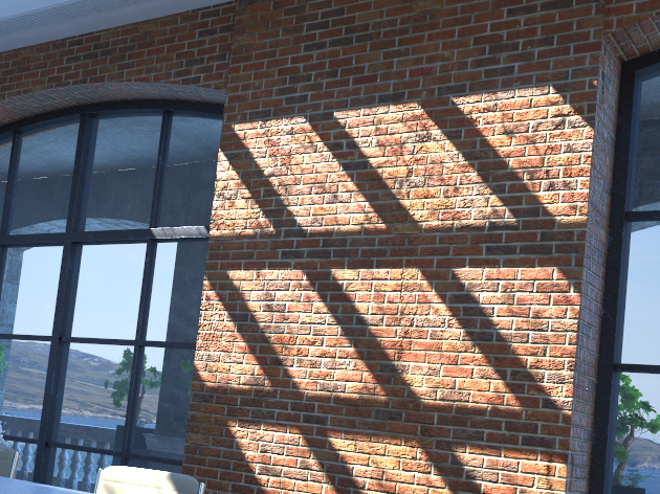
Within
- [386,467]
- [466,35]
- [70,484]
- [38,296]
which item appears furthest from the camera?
[38,296]

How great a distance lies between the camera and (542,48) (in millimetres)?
5154

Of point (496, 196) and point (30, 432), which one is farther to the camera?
point (30, 432)

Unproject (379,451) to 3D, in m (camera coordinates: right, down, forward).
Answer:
(0.28, 1.13, 5.09)

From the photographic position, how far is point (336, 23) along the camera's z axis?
19.4ft

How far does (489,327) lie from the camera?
493 cm

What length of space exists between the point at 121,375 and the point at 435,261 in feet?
9.36

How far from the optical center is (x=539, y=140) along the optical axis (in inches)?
198

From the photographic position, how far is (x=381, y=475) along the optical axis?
505cm

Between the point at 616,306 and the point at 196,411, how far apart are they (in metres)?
2.59

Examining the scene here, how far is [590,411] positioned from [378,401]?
1.12m

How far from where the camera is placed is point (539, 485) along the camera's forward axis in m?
4.61

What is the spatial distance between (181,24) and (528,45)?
8.52ft

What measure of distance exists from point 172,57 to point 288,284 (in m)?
2.03

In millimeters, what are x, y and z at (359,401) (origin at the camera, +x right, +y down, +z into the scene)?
(170, 874, 5222)

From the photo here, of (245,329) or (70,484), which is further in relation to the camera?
(70,484)

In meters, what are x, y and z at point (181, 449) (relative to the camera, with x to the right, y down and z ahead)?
(-1.04, 1.43, 6.40)

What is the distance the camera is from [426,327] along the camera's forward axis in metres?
5.12

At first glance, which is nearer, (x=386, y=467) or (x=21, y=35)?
(x=386, y=467)

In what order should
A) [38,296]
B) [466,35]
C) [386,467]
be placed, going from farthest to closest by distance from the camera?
1. [38,296]
2. [466,35]
3. [386,467]

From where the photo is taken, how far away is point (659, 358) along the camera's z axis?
4933 mm

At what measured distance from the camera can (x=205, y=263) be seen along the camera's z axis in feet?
21.8

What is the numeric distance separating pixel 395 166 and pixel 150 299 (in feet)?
7.77
